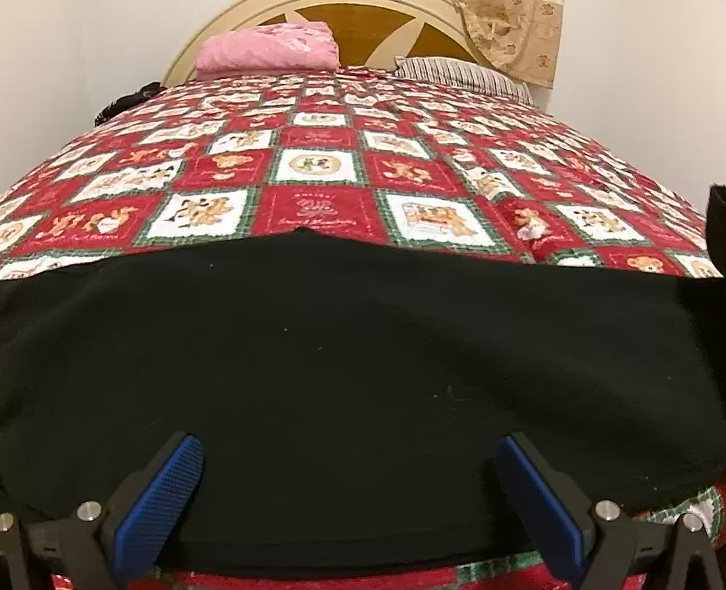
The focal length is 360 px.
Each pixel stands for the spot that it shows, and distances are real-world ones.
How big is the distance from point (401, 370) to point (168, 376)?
95 millimetres

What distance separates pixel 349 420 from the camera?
123 mm

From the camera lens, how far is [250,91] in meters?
0.82

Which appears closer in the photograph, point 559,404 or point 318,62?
point 559,404

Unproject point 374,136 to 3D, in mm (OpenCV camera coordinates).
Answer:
(16, -206, 433)

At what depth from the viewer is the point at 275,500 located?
0.10 metres

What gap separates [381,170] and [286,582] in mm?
338

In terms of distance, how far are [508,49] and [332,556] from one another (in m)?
2.06

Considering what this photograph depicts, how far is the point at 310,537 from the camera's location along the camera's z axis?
0.09m

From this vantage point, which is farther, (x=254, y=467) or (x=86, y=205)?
(x=86, y=205)

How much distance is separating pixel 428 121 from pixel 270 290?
0.55 metres

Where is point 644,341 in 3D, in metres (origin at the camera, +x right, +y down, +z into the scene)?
(0.156, 0.020, 0.151)

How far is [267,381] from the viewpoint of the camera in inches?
5.18

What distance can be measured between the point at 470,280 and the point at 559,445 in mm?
94

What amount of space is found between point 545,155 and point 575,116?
5.654 ft

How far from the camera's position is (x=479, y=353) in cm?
14.4

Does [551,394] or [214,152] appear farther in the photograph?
[214,152]

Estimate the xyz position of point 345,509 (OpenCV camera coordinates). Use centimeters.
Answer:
(-0.5, 6.8, 9.9)

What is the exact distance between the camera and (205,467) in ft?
0.34

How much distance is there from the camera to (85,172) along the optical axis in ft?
1.17

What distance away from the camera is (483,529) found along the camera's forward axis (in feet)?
0.31

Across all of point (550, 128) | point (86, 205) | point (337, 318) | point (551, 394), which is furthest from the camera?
point (550, 128)

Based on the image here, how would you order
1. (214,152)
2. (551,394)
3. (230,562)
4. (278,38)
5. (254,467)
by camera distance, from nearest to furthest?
(230,562) → (254,467) → (551,394) → (214,152) → (278,38)
